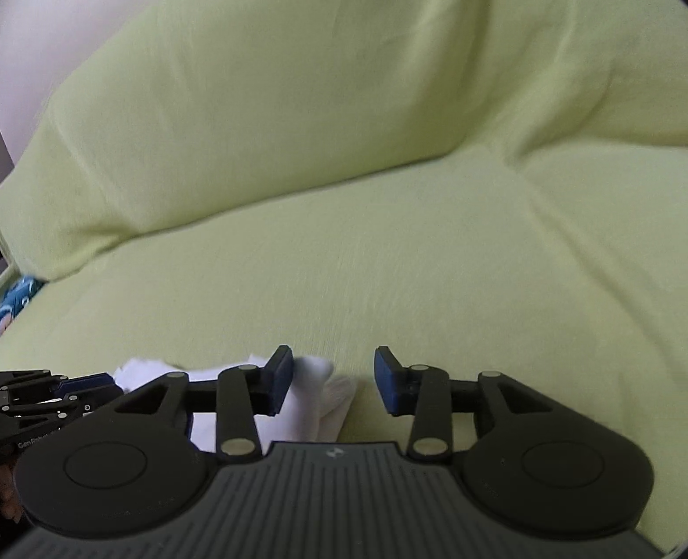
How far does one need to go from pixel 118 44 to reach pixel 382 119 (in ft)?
1.560

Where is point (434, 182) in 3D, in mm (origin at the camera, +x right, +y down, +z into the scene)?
(107, -115, 365)

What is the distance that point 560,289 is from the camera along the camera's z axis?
7.50 inches

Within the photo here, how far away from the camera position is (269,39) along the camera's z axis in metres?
0.320

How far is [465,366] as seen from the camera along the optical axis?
0.174 m

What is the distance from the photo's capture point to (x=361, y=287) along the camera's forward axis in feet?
0.841

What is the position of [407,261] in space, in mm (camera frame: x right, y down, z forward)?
(52, -15, 265)

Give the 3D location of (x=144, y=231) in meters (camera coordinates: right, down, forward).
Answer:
(-0.435, -0.105, 0.611)

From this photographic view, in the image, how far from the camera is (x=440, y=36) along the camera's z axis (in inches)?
10.99

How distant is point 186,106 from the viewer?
40.1cm

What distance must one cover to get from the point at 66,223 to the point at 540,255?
1005mm

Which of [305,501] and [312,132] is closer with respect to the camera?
[305,501]

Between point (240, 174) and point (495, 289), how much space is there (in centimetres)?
39.6

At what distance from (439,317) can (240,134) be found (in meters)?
0.374

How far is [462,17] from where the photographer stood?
0.258 m

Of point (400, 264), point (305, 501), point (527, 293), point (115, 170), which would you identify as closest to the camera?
point (305, 501)

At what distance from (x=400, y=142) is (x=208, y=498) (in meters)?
0.408

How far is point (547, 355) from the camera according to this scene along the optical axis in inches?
6.27

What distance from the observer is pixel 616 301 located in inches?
6.46

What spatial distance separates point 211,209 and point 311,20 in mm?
345

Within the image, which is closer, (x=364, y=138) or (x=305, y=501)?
(x=305, y=501)

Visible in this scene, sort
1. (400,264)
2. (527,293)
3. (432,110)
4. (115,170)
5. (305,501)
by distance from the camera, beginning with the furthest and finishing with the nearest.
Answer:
(115,170), (432,110), (400,264), (527,293), (305,501)

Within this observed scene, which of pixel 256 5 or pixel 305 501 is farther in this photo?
pixel 256 5
